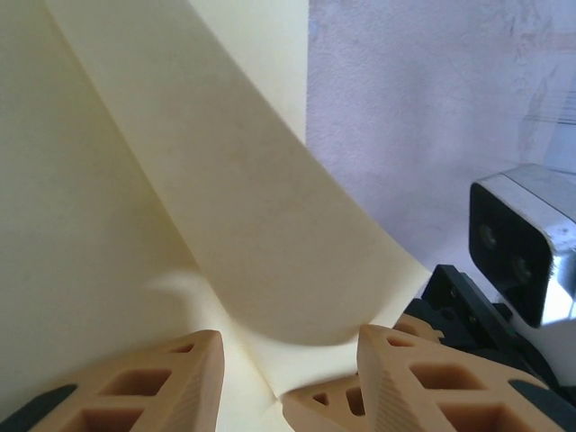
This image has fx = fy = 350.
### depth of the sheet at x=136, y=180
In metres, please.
That's 0.075 m.

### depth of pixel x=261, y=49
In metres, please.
That's 0.089 m.

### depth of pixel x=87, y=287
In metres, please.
That's 0.074 m.

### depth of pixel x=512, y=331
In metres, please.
That's 0.142 m.

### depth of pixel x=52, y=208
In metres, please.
That's 0.065 m.

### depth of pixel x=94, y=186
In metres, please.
That's 0.069 m.

